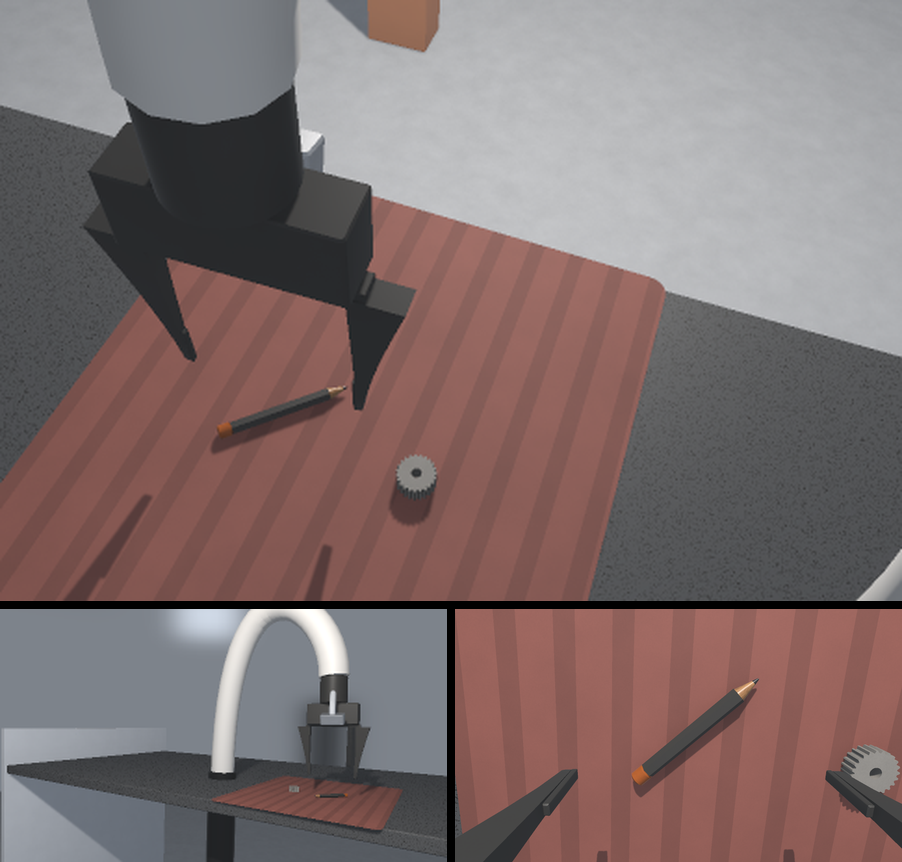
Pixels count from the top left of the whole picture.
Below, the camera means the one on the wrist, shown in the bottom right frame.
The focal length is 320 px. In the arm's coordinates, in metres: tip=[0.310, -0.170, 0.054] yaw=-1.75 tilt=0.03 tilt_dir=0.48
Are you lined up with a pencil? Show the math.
Pencil: at (692, 732)
Spot straight below the gripper: (696, 742)
Offset right in the image ≈ -0.003 m
Offset up in the image ≈ 0.007 m
Image right, in the arm's axes = (cos(yaw), sin(yaw)) = (cos(-1.75), sin(-1.75)) = (-0.178, -0.984)
Image up, in the arm's axes = (-sin(yaw), cos(yaw)) = (0.984, -0.178)
Move = offset right × image right + offset up × image up = -0.003 × (-0.178, -0.984) + 0.007 × (0.984, -0.178) = (0.007, 0.002) m
Goal = tip + move = (0.310, -0.170) + (0.007, 0.002) = (0.317, -0.168) m
Length of the move = √(0.007² + 0.002²) = 0.007 m
Lined up (within 0.02 m)? 0.007 < 0.02, so yes
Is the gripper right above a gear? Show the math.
Gear: at (869, 761)
Spot straight below the gripper: (696, 742)
Offset right in the image ≈ 0.091 m
Offset up in the image ≈ -0.006 m
Image right, in the arm's axes = (cos(yaw), sin(yaw)) = (cos(-1.75), sin(-1.75)) = (-0.178, -0.984)
Image up, in the arm's axes = (-sin(yaw), cos(yaw)) = (0.984, -0.178)
Move = offset right × image right + offset up × image up = 0.091 × (-0.178, -0.984) + (-0.006) × (0.984, -0.178) = (-0.022, -0.088) m
Goal = tip + move = (0.310, -0.170) + (-0.022, -0.088) = (0.288, -0.258) m
Length of the move = √((-0.022)² + (-0.088)²) = 0.091 m
Lined up (within 0.02 m)? 0.091 ≥ 0.02, so no
